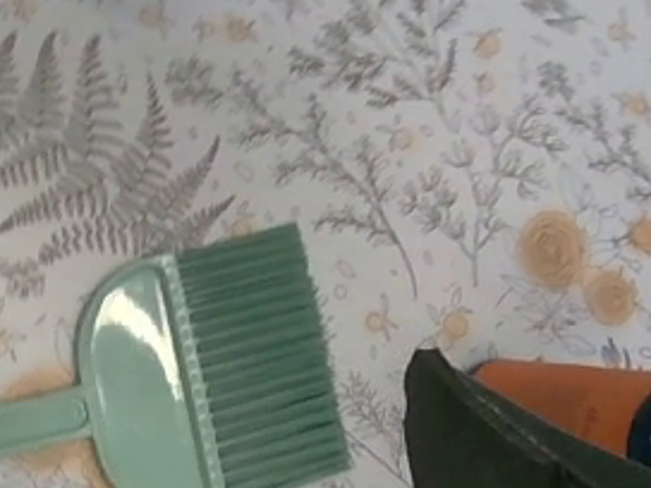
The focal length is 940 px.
What's the depth to the spot at pixel column 601, row 345? Answer: 50.5 cm.
Checking: how far is the spot at pixel column 183, row 328 from the spot at pixel column 333, row 56? Answer: 15.0 cm.
Which is nearer in depth, the spot at pixel column 116, row 405 or the spot at pixel column 446, row 180? Answer: The spot at pixel column 116, row 405.
